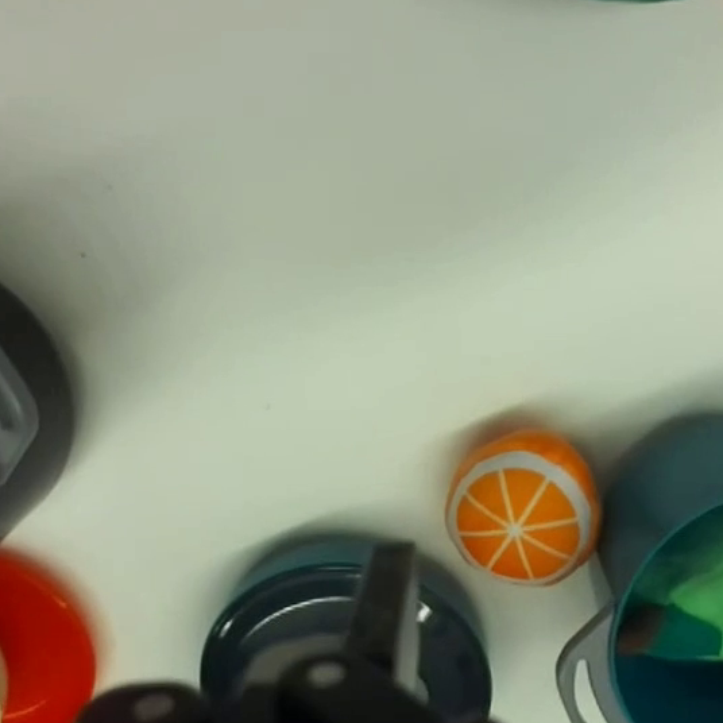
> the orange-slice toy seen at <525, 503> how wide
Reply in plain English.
The true width of the orange-slice toy seen at <525, 503> is 0.05 m.
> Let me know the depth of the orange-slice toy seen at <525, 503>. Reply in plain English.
In camera coordinates, the orange-slice toy seen at <525, 503> has a depth of 0.34 m.
